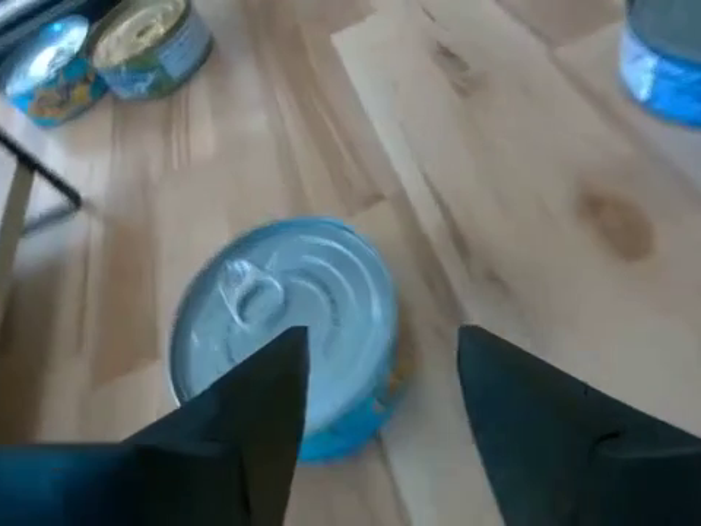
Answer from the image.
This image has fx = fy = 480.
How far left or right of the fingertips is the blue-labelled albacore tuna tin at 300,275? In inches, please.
Roughly 1.1 in to the left for the blue-labelled albacore tuna tin at 300,275.
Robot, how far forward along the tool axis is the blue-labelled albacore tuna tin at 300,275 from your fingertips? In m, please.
Looks like 0.062 m.
